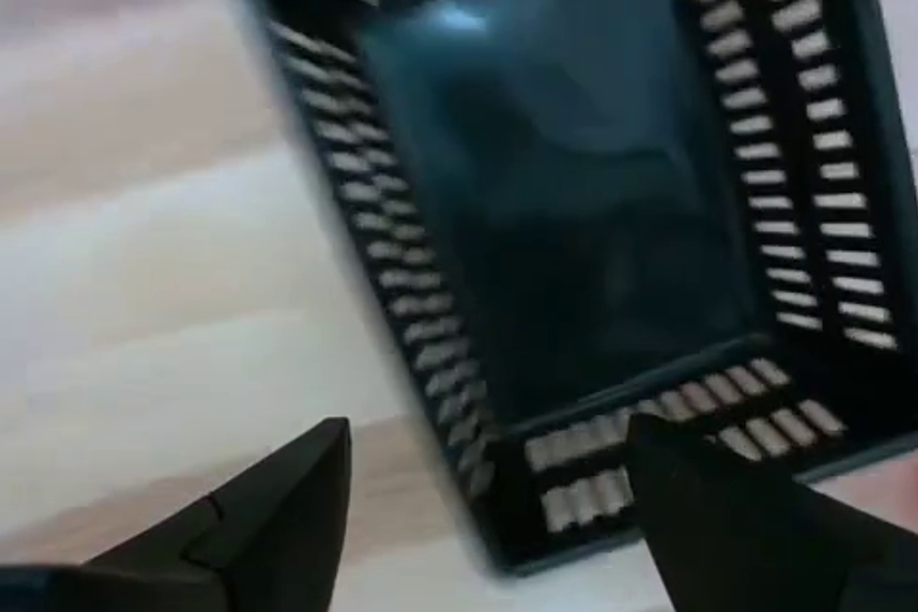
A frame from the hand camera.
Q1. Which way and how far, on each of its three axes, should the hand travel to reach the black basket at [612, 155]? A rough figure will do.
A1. 2 inches right, 2 inches up and 3 inches forward

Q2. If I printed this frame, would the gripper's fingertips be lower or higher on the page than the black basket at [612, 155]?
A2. lower

